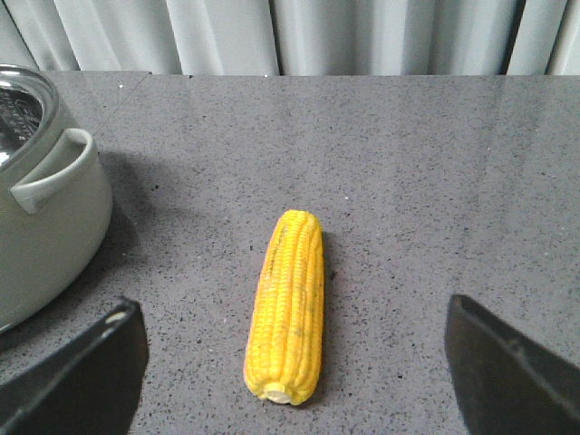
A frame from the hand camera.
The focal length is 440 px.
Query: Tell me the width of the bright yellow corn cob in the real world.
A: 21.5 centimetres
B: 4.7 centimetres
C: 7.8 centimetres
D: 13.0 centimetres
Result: B: 4.7 centimetres
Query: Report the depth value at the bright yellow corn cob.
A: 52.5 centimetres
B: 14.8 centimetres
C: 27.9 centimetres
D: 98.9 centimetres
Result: C: 27.9 centimetres
